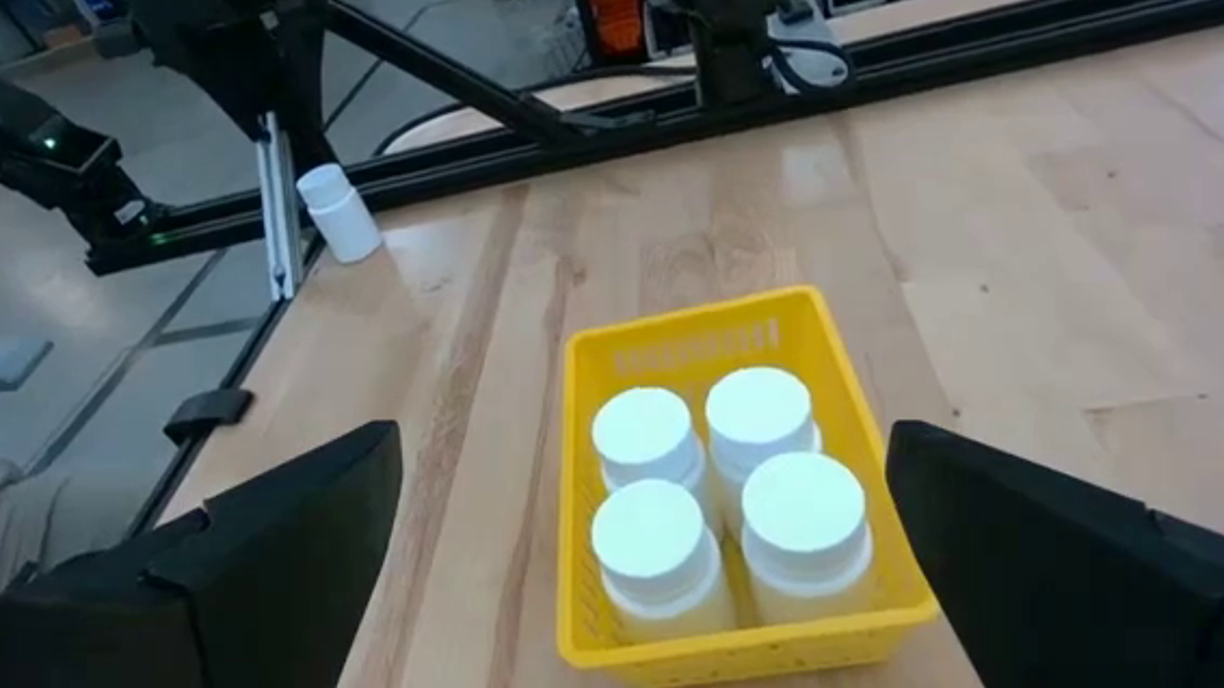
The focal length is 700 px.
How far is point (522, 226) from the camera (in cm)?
52.7
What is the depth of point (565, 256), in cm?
47.9
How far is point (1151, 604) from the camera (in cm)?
6.3
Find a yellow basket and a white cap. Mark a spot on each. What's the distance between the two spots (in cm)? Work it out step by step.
Yellow basket: pixel (673, 349), depth ≈ 31.3 cm
White cap: pixel (649, 537), depth ≈ 21.5 cm
Gap across the image ≈ 5.9 cm
Depth gap = 31.3 − 21.5 = 9.8 cm
Distance = √(gap across the image² + depth gap²) = √(5.9² + 9.8²) = 11.4 cm
